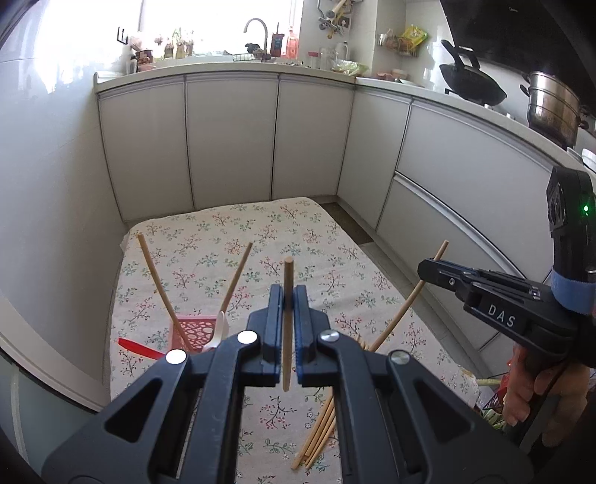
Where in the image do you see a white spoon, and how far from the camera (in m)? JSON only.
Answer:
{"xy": [221, 331], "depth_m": 0.236}

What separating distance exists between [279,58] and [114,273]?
1.54m

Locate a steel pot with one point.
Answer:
[552, 107]

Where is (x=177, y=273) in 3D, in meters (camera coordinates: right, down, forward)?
(-0.239, 0.086, 0.454)

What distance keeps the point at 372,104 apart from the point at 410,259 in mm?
709

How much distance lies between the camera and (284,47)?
3.767 feet

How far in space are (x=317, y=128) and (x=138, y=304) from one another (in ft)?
3.37

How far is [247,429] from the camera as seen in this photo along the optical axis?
0.23 meters

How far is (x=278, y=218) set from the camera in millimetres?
646

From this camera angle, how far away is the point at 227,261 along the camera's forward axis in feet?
1.65

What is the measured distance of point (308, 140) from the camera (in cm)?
105.7

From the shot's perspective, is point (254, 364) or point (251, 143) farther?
point (251, 143)

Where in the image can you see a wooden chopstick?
[286,328]

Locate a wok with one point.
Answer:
(471, 86)

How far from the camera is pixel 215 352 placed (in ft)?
0.20

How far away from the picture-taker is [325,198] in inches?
51.73

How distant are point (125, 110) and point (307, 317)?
1028 mm

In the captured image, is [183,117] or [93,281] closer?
[93,281]

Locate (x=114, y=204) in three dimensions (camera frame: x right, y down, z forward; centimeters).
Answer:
(-80.2, -13.9, 84.0)

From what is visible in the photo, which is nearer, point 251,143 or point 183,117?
point 183,117

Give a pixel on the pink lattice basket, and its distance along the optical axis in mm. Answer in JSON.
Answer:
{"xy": [193, 329], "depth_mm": 281}

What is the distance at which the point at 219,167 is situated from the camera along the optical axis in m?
0.98

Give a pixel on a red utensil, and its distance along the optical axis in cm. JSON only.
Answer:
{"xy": [136, 348], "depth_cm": 17.6}
